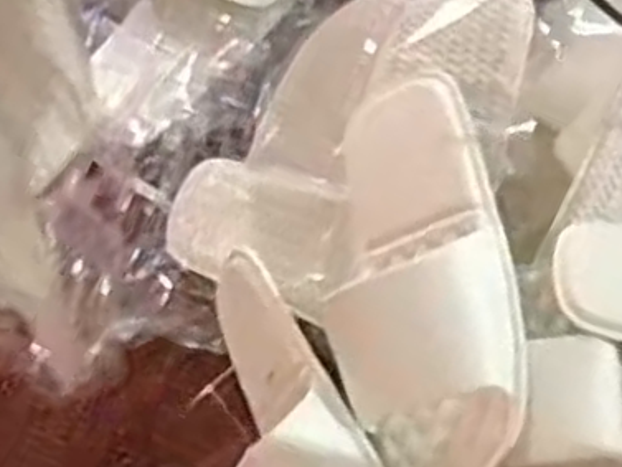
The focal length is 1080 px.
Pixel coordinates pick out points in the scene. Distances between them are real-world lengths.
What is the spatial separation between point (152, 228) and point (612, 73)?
32.7cm

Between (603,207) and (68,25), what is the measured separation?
317mm

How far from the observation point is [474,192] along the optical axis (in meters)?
0.63

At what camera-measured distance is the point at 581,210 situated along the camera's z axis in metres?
0.63

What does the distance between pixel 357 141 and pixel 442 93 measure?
0.212 ft

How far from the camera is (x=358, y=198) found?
26.93 inches

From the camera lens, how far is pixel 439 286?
23.18 inches

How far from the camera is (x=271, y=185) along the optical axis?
72.9cm

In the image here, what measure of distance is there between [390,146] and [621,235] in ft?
0.51

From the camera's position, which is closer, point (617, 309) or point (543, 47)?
point (617, 309)

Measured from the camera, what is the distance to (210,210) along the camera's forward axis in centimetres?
74.1

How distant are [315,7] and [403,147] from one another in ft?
0.63

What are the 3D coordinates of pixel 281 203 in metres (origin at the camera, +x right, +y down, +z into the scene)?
(-0.019, -0.019, 0.722)

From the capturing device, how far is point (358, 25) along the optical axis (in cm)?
73.1

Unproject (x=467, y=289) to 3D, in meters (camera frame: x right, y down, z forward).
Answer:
(0.087, 0.031, 0.587)

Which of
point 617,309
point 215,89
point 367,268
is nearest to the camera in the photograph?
point 617,309

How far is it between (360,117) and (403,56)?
4.9 centimetres

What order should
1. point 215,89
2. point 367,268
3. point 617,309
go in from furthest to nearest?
point 215,89, point 367,268, point 617,309

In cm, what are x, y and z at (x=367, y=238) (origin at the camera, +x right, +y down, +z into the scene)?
(3.6, 0.3, 67.8)

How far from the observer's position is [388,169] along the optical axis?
671 mm

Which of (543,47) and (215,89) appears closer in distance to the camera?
(543,47)

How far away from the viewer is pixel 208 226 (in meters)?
0.74

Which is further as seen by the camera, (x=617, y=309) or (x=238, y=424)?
(x=238, y=424)
